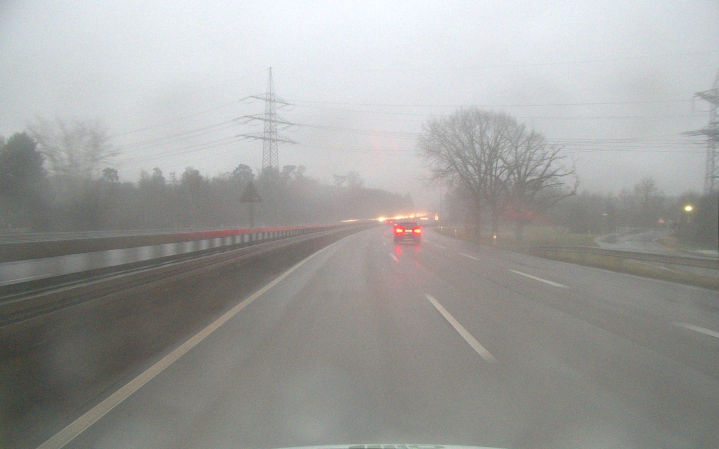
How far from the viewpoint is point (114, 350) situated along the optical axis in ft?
22.6

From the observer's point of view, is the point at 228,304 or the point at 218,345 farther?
the point at 228,304

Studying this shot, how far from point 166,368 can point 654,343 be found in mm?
6244

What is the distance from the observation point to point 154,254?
10.9m

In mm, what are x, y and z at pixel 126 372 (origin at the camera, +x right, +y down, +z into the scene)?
(-2404, 1459, 6087)

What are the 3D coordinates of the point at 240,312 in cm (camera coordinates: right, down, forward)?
(-212, 148, 1027)

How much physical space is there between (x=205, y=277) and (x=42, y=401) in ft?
34.0

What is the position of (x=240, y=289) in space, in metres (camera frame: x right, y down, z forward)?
(-2.83, 1.48, 13.68)

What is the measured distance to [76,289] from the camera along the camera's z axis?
6.88 metres

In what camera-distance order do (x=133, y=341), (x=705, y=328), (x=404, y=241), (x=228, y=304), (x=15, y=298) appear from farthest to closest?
1. (x=404, y=241)
2. (x=228, y=304)
3. (x=705, y=328)
4. (x=133, y=341)
5. (x=15, y=298)

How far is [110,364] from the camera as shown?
631cm

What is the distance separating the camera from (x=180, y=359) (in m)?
6.72

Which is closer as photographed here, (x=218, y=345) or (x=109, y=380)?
(x=109, y=380)

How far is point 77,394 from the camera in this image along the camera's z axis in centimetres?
535

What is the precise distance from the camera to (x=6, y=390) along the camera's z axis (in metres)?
5.15

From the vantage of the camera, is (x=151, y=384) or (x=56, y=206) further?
(x=56, y=206)

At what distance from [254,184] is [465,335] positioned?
15.3 meters

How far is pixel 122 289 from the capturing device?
326 inches

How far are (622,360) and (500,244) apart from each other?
135 ft

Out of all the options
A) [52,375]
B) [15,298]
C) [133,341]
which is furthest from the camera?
[133,341]

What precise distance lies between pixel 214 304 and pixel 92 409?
604cm

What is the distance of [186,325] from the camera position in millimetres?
8569

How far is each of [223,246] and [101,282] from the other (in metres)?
8.06
